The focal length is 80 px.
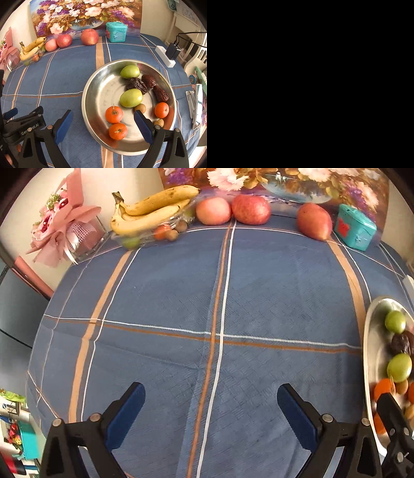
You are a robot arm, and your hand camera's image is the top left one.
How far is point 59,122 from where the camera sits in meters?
0.073

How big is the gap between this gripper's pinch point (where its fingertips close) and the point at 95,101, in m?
0.051

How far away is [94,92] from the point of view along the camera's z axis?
18.0 cm

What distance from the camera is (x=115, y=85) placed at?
7.83 inches

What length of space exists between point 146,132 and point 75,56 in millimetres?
288

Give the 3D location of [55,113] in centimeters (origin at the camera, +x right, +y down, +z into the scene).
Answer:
(-12.0, 6.4, 16.8)

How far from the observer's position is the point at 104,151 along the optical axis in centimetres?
12.7

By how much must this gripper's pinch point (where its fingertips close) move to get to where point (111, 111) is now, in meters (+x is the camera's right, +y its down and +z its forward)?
(0.014, 0.006, 0.012)

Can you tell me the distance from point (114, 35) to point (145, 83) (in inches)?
8.82

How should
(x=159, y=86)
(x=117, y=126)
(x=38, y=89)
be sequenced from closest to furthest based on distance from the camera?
(x=117, y=126) → (x=159, y=86) → (x=38, y=89)

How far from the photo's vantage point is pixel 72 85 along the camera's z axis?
7.98 inches

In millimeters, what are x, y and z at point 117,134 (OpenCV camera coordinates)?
(26, 81, 122)

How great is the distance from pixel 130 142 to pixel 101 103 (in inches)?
4.32

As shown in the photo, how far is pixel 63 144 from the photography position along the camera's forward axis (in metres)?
0.132

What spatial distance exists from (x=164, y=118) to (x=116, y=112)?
13.0cm

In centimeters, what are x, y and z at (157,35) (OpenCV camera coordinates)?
(36.5, -35.6, 34.9)

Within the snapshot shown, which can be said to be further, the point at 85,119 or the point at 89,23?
the point at 89,23

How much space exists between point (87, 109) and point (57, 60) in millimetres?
235

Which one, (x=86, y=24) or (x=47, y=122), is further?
(x=86, y=24)

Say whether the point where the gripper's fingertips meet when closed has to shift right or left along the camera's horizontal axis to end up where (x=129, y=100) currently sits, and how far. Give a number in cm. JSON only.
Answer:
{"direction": "right", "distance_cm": 4.9}

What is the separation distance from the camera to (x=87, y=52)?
26.0cm

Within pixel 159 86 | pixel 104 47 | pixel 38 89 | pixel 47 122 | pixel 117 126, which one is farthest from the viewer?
pixel 104 47

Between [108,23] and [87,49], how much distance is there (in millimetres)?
146

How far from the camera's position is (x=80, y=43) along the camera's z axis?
309mm

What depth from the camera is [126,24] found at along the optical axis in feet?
0.905

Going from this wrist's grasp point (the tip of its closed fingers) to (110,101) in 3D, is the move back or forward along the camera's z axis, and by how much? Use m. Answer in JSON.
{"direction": "forward", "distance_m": 0.052}

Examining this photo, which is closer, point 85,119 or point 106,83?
point 85,119
